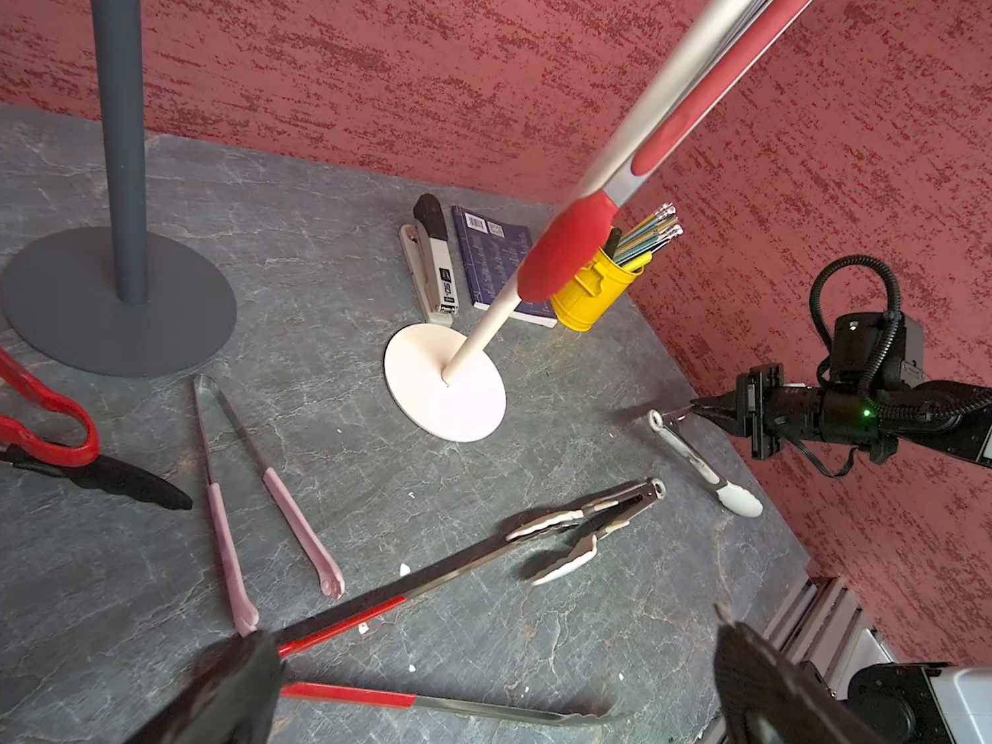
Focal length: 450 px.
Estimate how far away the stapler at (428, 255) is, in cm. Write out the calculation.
Physical size ≈ 14.5 cm
Edge pixels: (415, 204), (447, 326)
Apparent size = √((447 - 415)² + (326 - 204)²) = 126 px
Depth = focal length · physical size / apparent size = 450 · 14.5 / 126 = 51.8 cm
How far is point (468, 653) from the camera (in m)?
0.34
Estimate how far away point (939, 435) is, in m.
0.38
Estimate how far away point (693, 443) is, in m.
0.67
